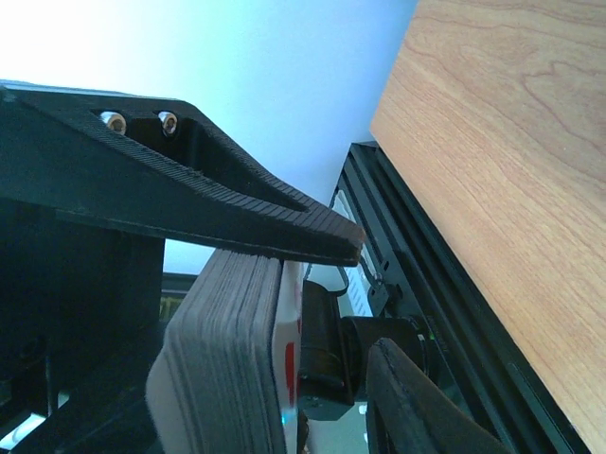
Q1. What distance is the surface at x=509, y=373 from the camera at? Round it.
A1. 22 cm or so.

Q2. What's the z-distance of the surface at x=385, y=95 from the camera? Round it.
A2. The camera is 40 cm from the surface at x=385, y=95.

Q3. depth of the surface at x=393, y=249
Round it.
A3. I'd estimate 35 cm.

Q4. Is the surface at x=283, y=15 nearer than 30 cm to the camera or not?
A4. no

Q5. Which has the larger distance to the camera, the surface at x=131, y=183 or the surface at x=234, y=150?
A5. The surface at x=234, y=150 is deeper.

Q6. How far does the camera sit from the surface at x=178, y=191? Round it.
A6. Roughly 7 cm from the viewpoint.

